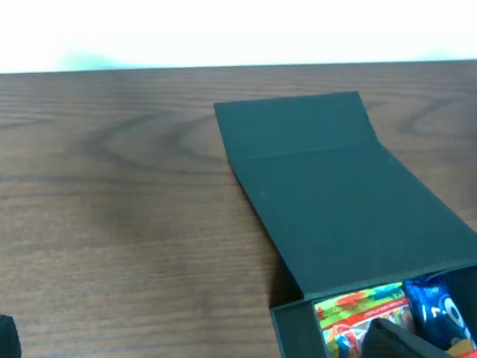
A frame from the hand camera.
left or right of the jaws: the blue packet @ 442,329 Answer: Looks like right.
how far is the blue packet @ 442,329 in front of gripper along the direction its pointing
I need it in centimeters. Answer: Approximately 19.2 cm.
